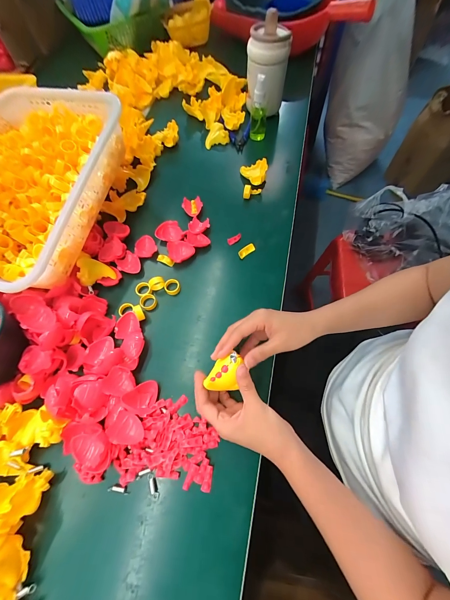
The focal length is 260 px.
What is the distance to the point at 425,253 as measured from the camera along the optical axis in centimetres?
66.5

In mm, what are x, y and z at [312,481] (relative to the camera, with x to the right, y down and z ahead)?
(100, 208, 294)

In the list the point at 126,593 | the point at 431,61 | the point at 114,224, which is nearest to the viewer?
the point at 126,593

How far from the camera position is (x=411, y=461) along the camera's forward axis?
0.227m

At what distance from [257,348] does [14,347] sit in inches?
14.38

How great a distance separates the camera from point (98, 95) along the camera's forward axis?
42.8 cm

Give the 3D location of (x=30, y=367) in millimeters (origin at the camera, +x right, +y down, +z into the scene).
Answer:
(-278, 97, 367)

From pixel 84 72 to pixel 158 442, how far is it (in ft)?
3.132

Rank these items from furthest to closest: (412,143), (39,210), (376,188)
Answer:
1. (376,188)
2. (412,143)
3. (39,210)

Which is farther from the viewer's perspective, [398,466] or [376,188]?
[376,188]

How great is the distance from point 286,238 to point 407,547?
44.5cm

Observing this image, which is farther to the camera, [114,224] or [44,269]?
[114,224]

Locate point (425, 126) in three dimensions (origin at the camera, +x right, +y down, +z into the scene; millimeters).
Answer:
(840, -729, 1077)

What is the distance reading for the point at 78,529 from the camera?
0.323 m

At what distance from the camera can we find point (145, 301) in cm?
44.1

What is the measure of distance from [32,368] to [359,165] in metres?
1.696

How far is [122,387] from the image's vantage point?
366mm

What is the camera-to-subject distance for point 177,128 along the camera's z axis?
1.951 feet

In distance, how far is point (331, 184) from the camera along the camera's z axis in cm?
146.2

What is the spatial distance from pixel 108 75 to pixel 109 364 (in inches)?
31.18

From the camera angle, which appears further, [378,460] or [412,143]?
[412,143]

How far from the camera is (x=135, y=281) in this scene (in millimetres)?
465

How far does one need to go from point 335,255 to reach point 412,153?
2.861 ft
